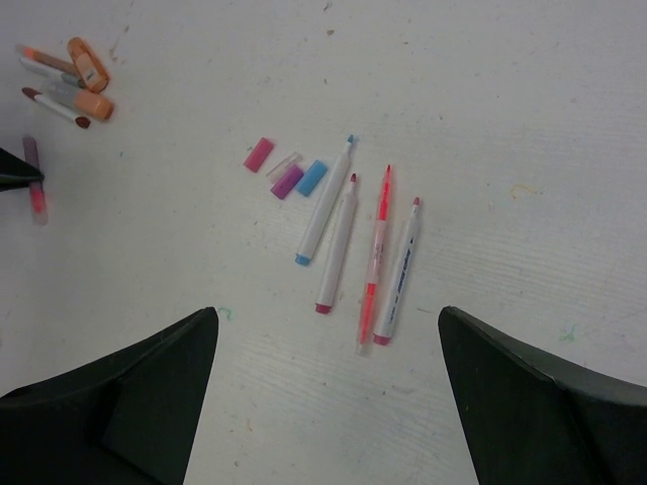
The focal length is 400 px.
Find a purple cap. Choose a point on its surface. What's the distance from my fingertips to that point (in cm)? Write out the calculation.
Where the fingertips would meet: at (327, 296), depth: about 14.9 cm
Purple cap: at (293, 176), depth: about 33.4 cm
Forward = object depth - fingertip depth = 33.4 - 14.9 = 18.5 cm
Right of the fingertips: about -3.0 cm
Down from the fingertips: about -7.9 cm
Total distance = sqrt(forward^2 + right^2 + down^2) = sqrt(18.5^2 + (-3.0)^2 + (-7.9)^2) = 20.3 cm
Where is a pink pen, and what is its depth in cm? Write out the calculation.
Location: (382, 209)
Opposite edges: (362, 348), (389, 165)
Size in the image = sqrt((389 - 362)^2 + (348 - 165)^2) = 185 px
Actual size: about 14.2 cm
Depth = focal length * actual size / size in the image = 400 * 14.2 / 185 = 30.7 cm
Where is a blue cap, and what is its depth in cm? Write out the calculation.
Location: (317, 169)
Opposite edges: (300, 193), (322, 163)
Size in the image = sqrt((322 - 300)^2 + (193 - 163)^2) = 37 px
Actual size: about 3.1 cm
Depth = focal length * actual size / size in the image = 400 * 3.1 / 37 = 33.5 cm
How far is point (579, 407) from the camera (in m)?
0.066
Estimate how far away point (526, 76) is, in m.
0.287
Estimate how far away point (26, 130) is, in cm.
47.7
